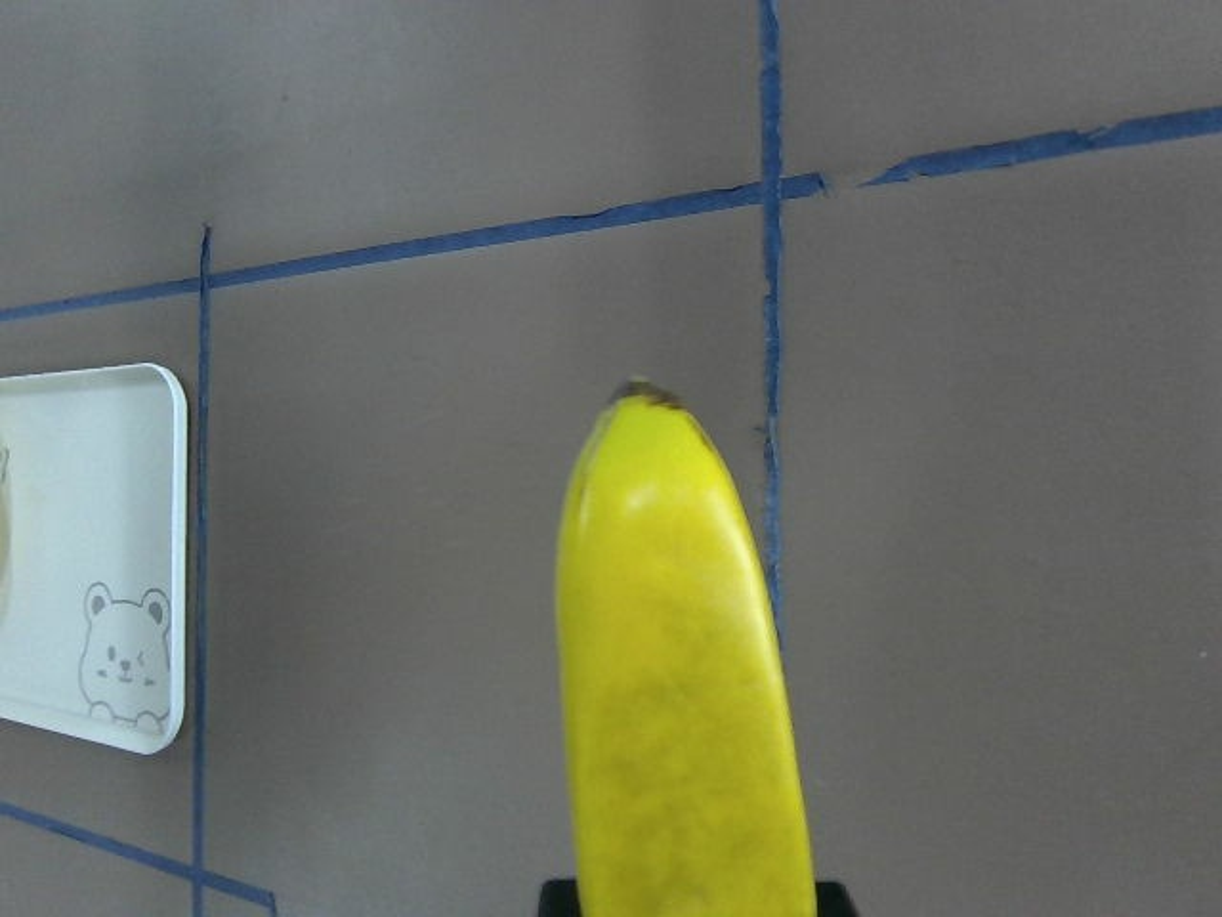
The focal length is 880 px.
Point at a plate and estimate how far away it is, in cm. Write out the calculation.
Position in the image: (90, 438)
Edges: (93, 369), (93, 740)
Apparent span = 740 - 369 = 371 px
True span ~ 27.1 cm
Distance from the camera = focal length * true span / apparent span = 880 * 27.1 / 371 = 64.3 cm
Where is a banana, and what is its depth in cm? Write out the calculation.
Position in the image: (684, 791)
Edges: (561, 664), (775, 643)
Apparent span = sqrt((775 - 561)**2 + (664 - 643)**2) = 215 px
True span ~ 3.3 cm
Distance from the camera = focal length * true span / apparent span = 880 * 3.3 / 215 = 13.5 cm
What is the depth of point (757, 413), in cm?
40.8
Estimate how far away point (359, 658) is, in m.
0.524
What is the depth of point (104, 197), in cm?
65.6
